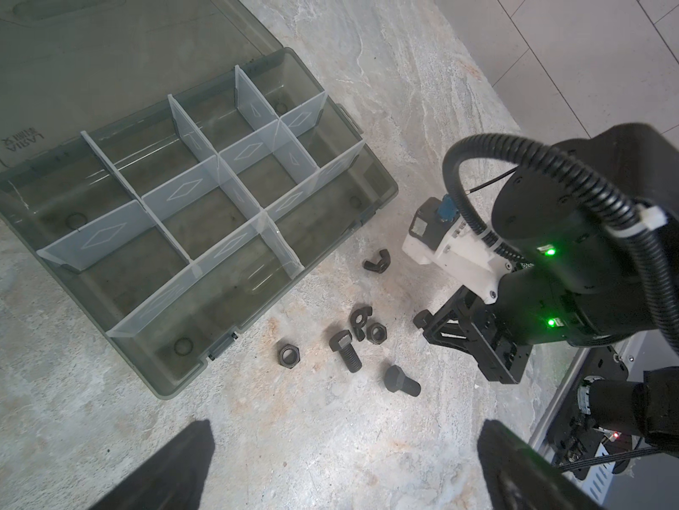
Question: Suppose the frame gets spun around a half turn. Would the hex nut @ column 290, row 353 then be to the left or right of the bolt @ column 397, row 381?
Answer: Right.

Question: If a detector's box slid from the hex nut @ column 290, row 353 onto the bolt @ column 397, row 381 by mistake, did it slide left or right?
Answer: Right.

